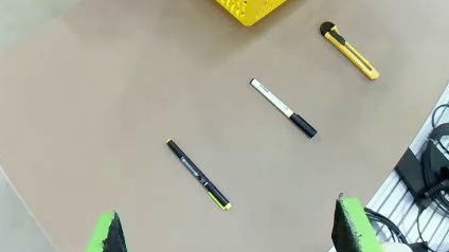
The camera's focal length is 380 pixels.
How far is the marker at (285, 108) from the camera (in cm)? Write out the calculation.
Real size ≈ 13.6 cm
Opposite edges: (252, 79), (313, 134)
Size in the image = √((313 - 252)² + (134 - 79)²) = 82 px
Depth = focal length × real size / size in the image = 380 × 13.6 / 82 = 63.0 cm
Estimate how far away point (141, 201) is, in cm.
52.4
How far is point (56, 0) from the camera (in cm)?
176.0
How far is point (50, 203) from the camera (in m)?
0.504
